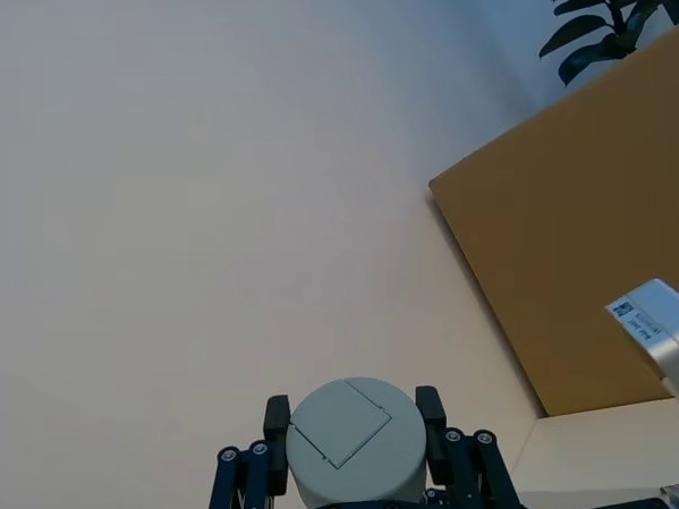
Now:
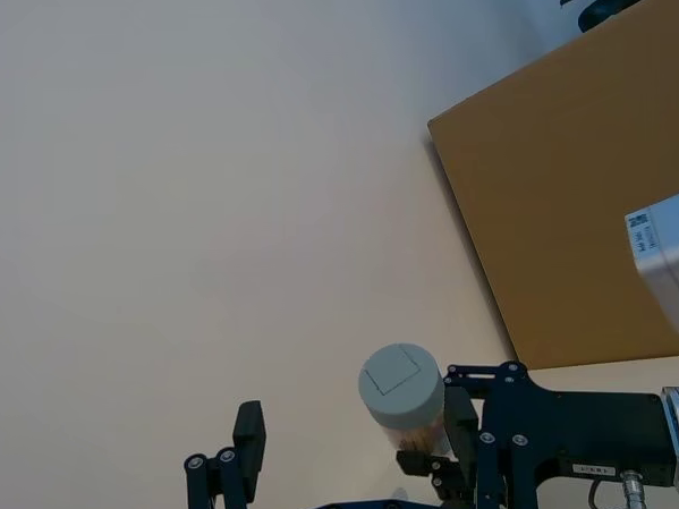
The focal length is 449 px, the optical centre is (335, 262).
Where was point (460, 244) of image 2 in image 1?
[472, 295]
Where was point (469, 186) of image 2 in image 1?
[475, 239]
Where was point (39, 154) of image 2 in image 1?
[77, 259]
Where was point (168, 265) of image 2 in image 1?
[198, 350]
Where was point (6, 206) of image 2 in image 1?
[50, 311]
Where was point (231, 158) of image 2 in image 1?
[250, 239]
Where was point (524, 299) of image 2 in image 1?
[540, 346]
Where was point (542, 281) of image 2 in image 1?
[556, 327]
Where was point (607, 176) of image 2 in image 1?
[606, 222]
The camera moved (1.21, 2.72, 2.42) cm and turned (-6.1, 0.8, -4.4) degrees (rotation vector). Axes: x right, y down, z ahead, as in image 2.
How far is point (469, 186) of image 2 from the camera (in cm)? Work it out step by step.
Match in image 1: (475, 239)
Lens distortion: small
Corrected for the turn = (475, 239) rotated by (6.1, -0.8, 4.4) degrees = (473, 202)
Parallax in y = 202 - 186 = 16 px
Pixels from centre = 202 - 262 = -60 px
Depth = (focal length * move down - pixels from centre * move ahead) / parallax = (449 * 2.72 - (-60) * 2.42) / 16 = (1221.28 - (-145.2)) / 16 = 1366.48 / 16 = 85.4 cm
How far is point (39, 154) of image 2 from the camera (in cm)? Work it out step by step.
Match in image 1: (77, 259)
Lens distortion: small
Corrected for the turn = (77, 259) rotated by (6.1, -0.8, 4.4) degrees = (69, 190)
Parallax in y = 190 - 154 = 36 px
Pixels from centre = 190 - 262 = -72 px
Depth = (focal length * move down - pixels from centre * move ahead) / parallax = (449 * 2.72 - (-72) * 2.42) / 36 = (1221.28 - (-174.24)) / 36 = 1395.52 / 36 = 38.8 cm
